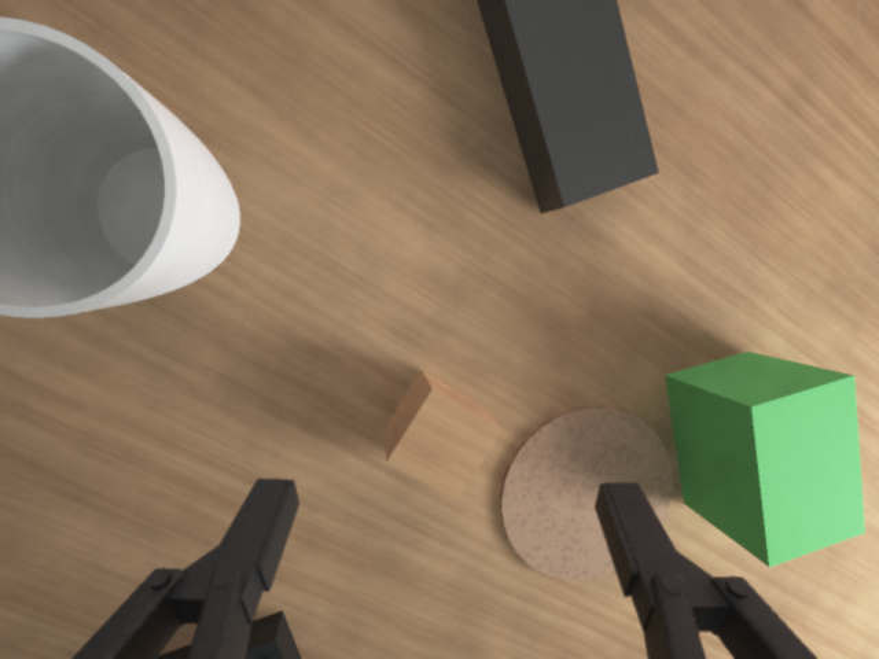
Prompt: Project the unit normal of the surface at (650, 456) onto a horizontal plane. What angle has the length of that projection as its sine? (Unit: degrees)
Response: 0 deg

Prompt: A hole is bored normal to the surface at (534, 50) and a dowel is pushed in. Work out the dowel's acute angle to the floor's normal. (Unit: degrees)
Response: 0 deg

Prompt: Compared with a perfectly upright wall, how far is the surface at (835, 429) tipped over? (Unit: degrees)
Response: 90 deg

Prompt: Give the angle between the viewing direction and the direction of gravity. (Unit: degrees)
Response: 12 deg

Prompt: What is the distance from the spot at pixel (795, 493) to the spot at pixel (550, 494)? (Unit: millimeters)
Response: 115 millimetres

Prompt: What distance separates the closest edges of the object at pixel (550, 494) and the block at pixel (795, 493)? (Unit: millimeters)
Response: 7 millimetres

